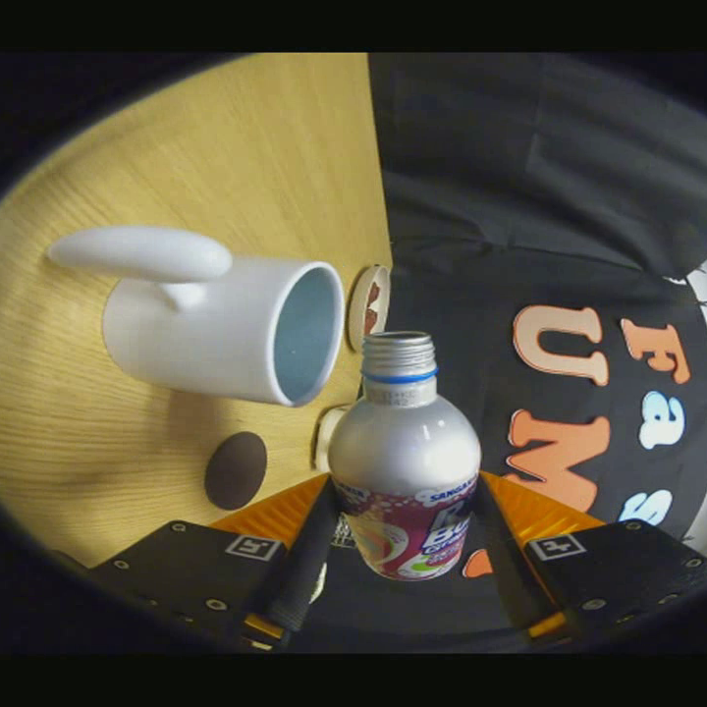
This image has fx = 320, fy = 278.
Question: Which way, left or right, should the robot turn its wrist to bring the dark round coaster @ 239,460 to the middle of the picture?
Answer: Left.

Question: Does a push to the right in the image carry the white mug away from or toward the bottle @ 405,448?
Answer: Toward.

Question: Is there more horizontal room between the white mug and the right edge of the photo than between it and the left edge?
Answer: Yes.

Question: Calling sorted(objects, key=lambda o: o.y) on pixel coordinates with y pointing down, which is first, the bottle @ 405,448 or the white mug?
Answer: The white mug.

